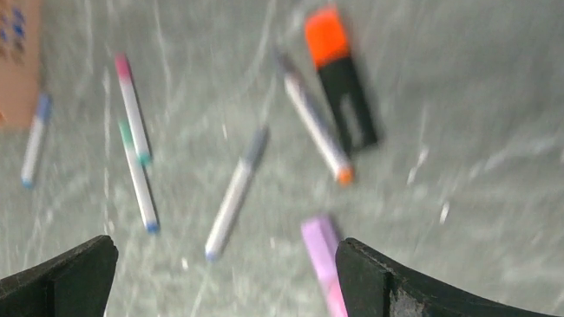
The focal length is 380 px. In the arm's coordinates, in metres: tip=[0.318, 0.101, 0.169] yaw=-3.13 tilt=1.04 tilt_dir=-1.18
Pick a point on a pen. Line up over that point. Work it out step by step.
Pen: pixel (250, 160)
Where the gripper would land: (346, 234)
Gap right in the image ≈ -0.079 m
Gap up in the image ≈ 0.061 m
Image right, in the arm's axes = (cos(yaw), sin(yaw)) = (cos(-3.13), sin(-3.13)) = (-1.000, -0.012)
Image up, in the arm's axes = (-sin(yaw), cos(yaw)) = (0.012, -1.000)
Move = gap right × image right + gap up × image up = -0.079 × (-1.000, -0.012) + 0.061 × (0.012, -1.000) = (0.080, -0.060) m
Target = tip + move = (0.318, 0.101) + (0.080, -0.060) = (0.398, 0.041) m
Length of the move = √(0.080² + (-0.060)²) = 0.100 m
Lined up before moving (within 0.02 m)? 0.100 ≥ 0.02, so no
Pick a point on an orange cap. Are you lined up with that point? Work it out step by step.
Orange cap: pixel (326, 37)
Where the gripper would land: (346, 234)
Gap right in the image ≈ -0.005 m
Gap up in the image ≈ 0.144 m
Image right, in the arm's axes = (cos(yaw), sin(yaw)) = (cos(-3.13), sin(-3.13)) = (-1.000, -0.012)
Image up, in the arm's axes = (-sin(yaw), cos(yaw)) = (0.012, -1.000)
Move = gap right × image right + gap up × image up = -0.005 × (-1.000, -0.012) + 0.144 × (0.012, -1.000) = (0.007, -0.144) m
Target = tip + move = (0.318, 0.101) + (0.007, -0.144) = (0.325, -0.043) m
Length of the move = √(0.007² + (-0.144)²) = 0.144 m
Lined up (within 0.02 m)? 0.144 ≥ 0.02, so no
